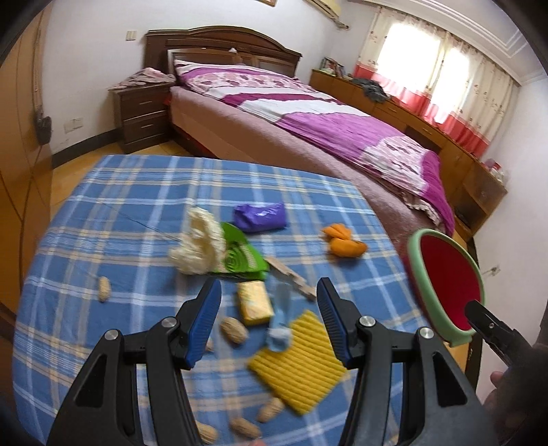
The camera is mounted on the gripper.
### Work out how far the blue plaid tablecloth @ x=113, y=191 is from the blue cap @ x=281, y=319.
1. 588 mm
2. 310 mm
2

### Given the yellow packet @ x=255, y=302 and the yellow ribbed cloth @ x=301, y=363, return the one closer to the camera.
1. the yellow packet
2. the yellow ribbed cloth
2

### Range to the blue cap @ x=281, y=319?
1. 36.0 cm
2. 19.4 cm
2

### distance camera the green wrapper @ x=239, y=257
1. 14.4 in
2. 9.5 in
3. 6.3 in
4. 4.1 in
2

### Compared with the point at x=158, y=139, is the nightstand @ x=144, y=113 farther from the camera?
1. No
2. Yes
1

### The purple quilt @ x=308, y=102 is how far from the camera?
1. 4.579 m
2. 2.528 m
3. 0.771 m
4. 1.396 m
4

